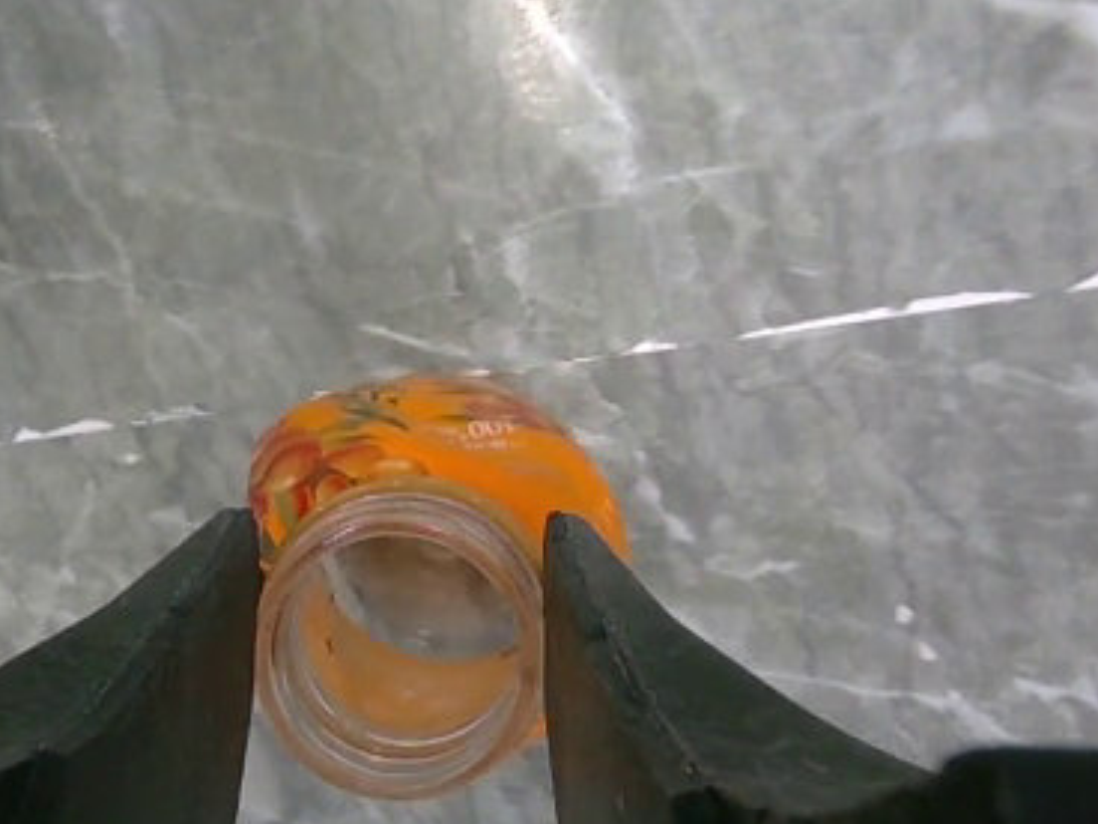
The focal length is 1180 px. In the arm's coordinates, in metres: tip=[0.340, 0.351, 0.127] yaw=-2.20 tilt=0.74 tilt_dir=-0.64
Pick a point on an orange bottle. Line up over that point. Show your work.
Orange bottle: pixel (407, 494)
Spot straight below the gripper: (401, 521)
Offset right in the image ≈ 0.001 m
Offset up in the image ≈ 0.003 m
Image right, in the arm's axes = (cos(yaw), sin(yaw)) = (cos(-2.20), sin(-2.20)) = (-0.589, -0.808)
Image up, in the arm's axes = (-sin(yaw), cos(yaw)) = (0.808, -0.589)
Move = offset right × image right + offset up × image up = 0.001 × (-0.589, -0.808) + 0.003 × (0.808, -0.589) = (0.002, -0.003) m
Goal = tip + move = (0.340, 0.351) + (0.002, -0.003) = (0.342, 0.348) m
Length of the move = √(0.002² + (-0.003)²) = 0.004 m
Lined up already (within 0.02 m)? 0.004 < 0.02, so yes
